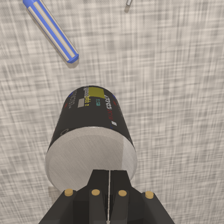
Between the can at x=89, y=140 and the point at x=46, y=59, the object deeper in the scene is the point at x=46, y=59.
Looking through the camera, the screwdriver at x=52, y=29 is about eighteen centimetres away.
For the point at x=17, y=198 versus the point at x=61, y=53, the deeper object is the point at x=17, y=198.
